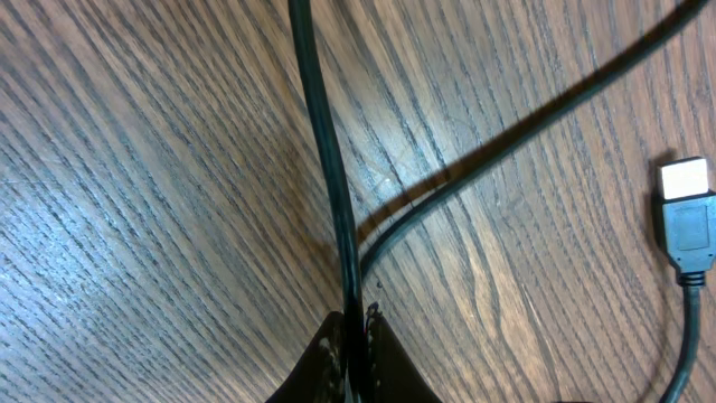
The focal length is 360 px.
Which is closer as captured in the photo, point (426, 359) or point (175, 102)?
point (175, 102)

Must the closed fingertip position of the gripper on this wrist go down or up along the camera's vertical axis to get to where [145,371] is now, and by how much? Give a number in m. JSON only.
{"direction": "down", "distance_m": 0.018}

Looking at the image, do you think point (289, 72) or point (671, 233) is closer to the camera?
point (289, 72)

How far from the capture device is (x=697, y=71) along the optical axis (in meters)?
0.12

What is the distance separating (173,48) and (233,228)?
48 mm

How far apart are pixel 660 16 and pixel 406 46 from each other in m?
0.08

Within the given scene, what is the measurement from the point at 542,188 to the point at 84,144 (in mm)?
133

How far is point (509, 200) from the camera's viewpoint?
0.391ft

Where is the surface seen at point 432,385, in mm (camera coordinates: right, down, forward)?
(27, 68, 135)

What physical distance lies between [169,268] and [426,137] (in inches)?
3.27

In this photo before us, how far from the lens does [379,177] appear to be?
0.11 meters

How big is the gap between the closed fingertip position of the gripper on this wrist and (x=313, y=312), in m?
0.03

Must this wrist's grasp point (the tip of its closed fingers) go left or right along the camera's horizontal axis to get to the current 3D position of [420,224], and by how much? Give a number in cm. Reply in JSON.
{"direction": "right", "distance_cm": 2.0}

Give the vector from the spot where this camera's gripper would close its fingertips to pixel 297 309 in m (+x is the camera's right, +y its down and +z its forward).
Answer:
(-0.019, 0.000, 0.019)

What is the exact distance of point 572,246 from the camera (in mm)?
130

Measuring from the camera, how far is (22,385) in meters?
0.10

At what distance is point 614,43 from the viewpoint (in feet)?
0.36

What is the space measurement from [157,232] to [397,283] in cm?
7.3

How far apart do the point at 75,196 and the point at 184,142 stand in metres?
0.03

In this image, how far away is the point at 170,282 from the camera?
10.4 cm

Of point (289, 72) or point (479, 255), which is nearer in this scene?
point (289, 72)

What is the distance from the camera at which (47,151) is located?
8.8 centimetres

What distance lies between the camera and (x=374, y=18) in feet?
0.31

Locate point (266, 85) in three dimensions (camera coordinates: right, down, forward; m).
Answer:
(-0.024, -0.030, 0.094)

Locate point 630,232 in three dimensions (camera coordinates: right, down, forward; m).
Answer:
(0.101, 0.011, 0.134)
